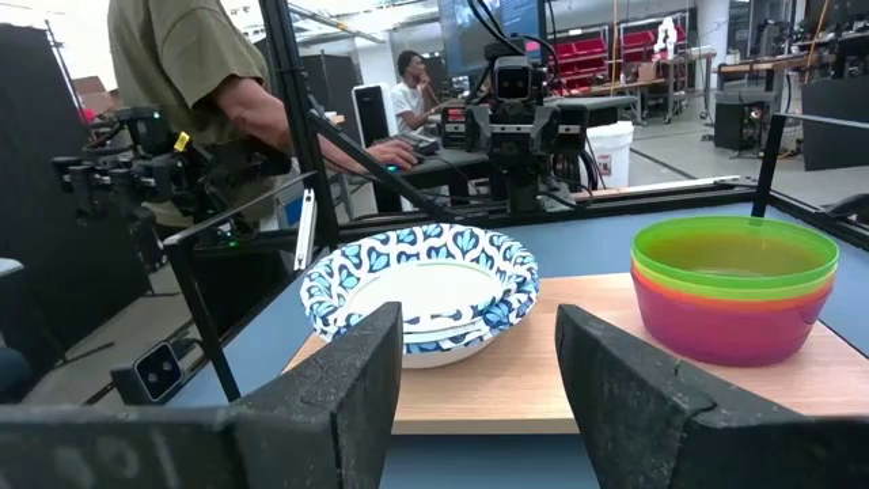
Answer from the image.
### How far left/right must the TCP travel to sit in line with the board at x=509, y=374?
40 millimeters to the right.

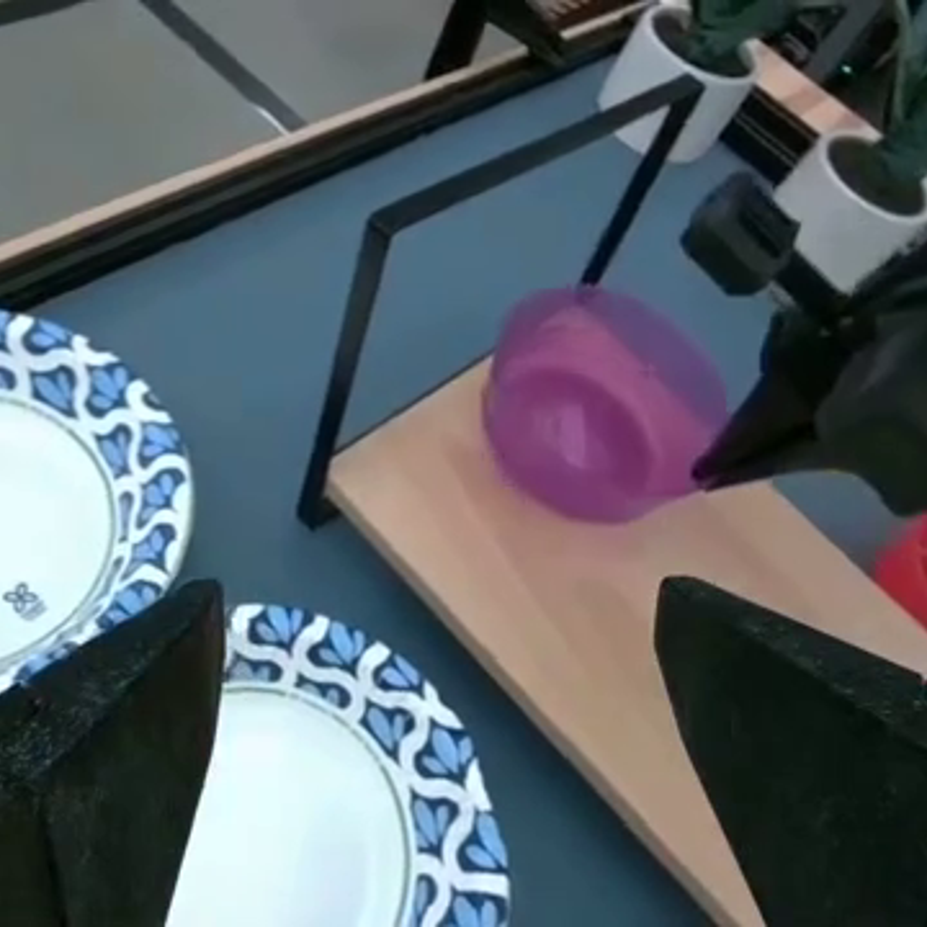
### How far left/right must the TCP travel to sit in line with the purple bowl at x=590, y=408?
91 millimeters to the right.

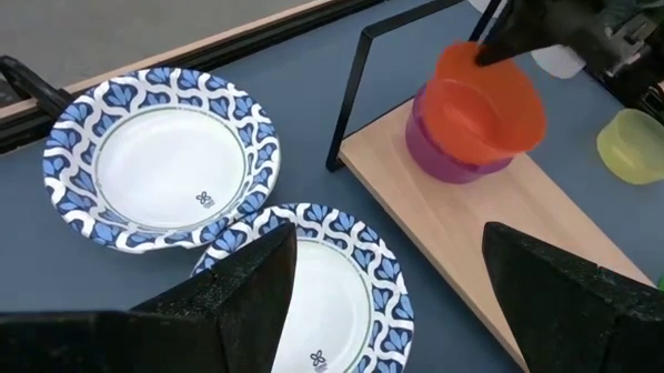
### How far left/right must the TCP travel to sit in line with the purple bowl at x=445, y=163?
74 millimeters to the right.

